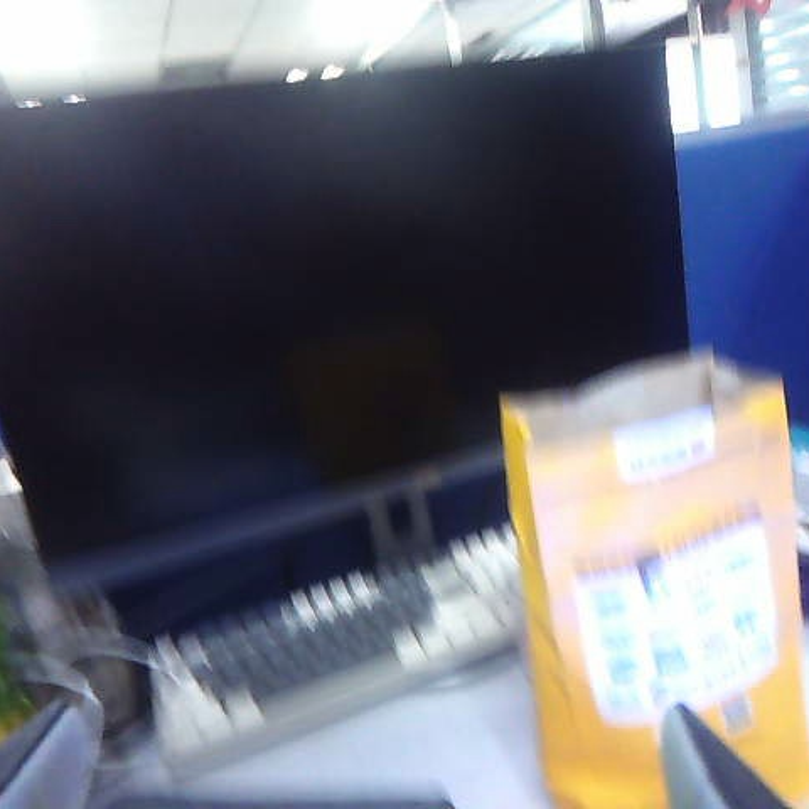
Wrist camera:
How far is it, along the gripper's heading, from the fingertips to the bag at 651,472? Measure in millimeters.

261mm along the approach axis.

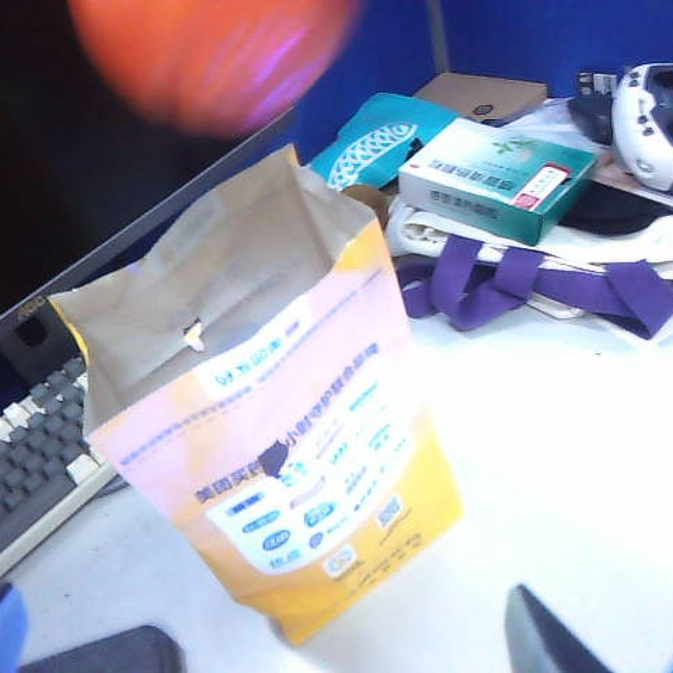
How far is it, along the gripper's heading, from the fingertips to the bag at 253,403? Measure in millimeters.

157mm along the approach axis.

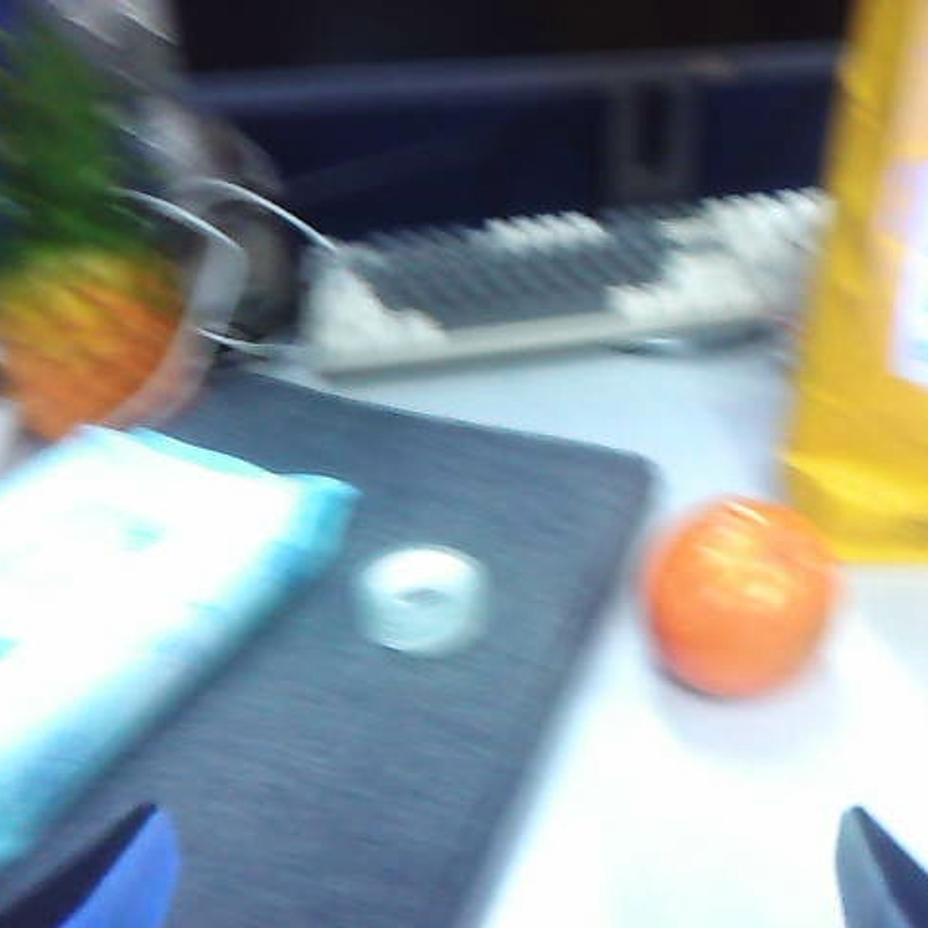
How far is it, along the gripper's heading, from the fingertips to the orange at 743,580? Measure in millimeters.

192mm along the approach axis.

